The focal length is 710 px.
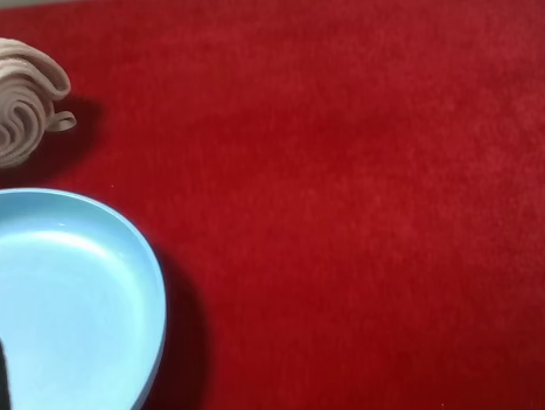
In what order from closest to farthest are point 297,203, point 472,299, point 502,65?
1. point 472,299
2. point 297,203
3. point 502,65

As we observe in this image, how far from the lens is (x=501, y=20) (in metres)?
0.593

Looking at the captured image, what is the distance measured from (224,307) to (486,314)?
0.502ft

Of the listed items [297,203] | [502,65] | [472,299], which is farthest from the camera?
[502,65]

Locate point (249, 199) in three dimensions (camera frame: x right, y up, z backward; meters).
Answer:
(-0.016, 0.004, -0.483)

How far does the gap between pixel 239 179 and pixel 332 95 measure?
10.8cm

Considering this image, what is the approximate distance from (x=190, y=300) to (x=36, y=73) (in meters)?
0.199

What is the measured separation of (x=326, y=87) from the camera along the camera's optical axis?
55.2 centimetres

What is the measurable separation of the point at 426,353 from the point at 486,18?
1.048 ft

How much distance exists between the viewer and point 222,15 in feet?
2.028

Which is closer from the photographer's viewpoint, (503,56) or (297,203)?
(297,203)

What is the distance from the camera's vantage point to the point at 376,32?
23.32 inches

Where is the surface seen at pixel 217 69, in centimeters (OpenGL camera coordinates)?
(-4.4, 11.0, -57.3)

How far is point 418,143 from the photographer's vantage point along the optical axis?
1.670 ft

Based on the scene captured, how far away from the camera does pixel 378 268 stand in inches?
17.42

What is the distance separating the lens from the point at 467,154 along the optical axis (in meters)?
0.500

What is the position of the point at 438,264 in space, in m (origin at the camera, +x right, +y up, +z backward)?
(0.102, -0.037, -0.442)

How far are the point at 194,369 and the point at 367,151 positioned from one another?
200 millimetres

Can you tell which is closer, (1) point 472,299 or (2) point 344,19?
(1) point 472,299

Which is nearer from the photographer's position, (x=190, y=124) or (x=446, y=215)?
(x=446, y=215)

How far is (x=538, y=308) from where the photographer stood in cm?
42.0

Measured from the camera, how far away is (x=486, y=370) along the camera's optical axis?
396 millimetres

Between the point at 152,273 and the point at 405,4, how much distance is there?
0.345 metres
